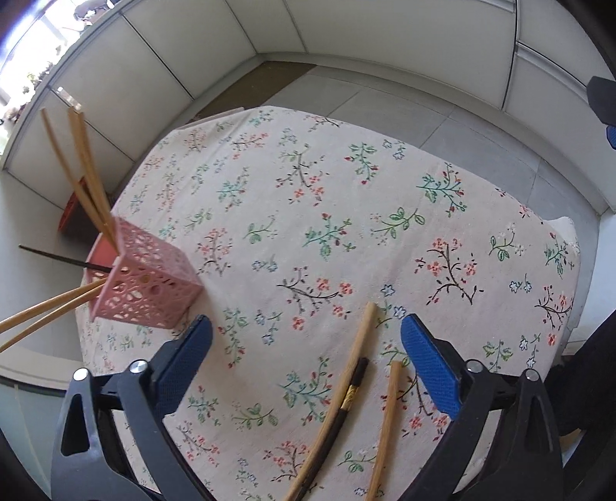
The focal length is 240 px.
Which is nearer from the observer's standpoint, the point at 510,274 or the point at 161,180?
the point at 510,274

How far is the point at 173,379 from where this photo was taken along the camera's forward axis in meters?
0.068

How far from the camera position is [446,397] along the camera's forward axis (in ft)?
0.202

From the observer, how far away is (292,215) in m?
0.217

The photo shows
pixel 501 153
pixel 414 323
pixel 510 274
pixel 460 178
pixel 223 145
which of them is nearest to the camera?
pixel 414 323

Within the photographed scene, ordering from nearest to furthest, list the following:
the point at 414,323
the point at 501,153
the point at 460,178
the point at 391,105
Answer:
the point at 414,323, the point at 460,178, the point at 501,153, the point at 391,105

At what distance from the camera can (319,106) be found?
2.163 feet

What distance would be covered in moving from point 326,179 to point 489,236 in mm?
157

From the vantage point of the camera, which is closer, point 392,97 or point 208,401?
point 208,401

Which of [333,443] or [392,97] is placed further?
[392,97]

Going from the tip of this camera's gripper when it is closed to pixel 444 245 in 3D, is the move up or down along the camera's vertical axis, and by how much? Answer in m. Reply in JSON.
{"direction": "up", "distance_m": 0.040}

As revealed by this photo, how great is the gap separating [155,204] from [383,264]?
0.329 meters

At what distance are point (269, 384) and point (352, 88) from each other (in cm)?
84.0

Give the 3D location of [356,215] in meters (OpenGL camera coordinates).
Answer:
(0.041, 0.031, -0.196)

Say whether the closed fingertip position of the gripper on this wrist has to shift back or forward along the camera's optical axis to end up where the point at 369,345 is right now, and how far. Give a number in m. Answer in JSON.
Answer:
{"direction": "forward", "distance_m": 0.028}

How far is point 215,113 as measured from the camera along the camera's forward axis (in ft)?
2.842

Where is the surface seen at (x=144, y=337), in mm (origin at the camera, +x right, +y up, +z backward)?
(-204, -105, -230)

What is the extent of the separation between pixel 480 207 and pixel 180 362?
230 millimetres

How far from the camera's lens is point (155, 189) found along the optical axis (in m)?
0.317

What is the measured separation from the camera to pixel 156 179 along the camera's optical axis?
32.5 cm

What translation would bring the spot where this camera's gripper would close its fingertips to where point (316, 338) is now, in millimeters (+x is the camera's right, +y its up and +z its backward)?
(6, -30, -41)

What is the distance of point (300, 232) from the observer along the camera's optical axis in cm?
20.7

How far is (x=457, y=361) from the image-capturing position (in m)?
0.068

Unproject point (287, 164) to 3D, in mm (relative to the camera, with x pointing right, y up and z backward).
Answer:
(-22, 94, -242)

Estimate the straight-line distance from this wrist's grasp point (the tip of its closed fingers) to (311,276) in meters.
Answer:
0.062

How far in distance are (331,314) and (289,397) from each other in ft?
0.248

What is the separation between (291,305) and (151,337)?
0.613ft
